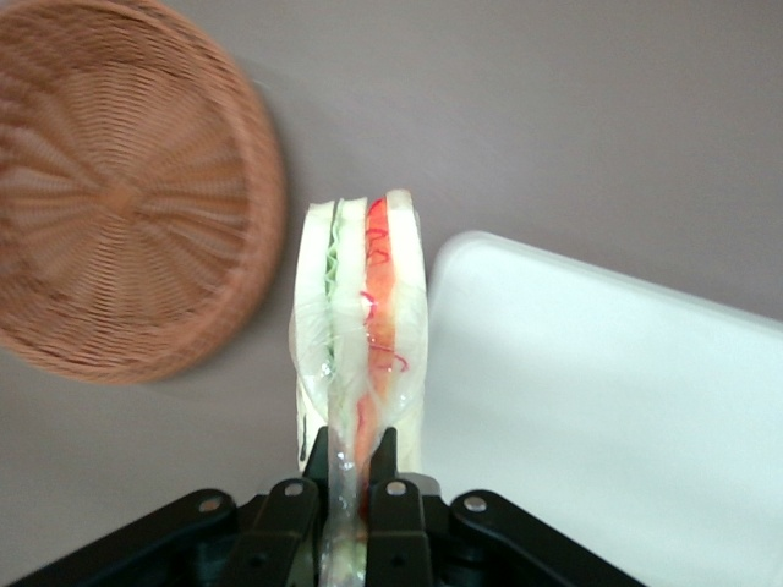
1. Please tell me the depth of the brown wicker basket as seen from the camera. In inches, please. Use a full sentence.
The distance between the lens and the brown wicker basket is 15.6 in.
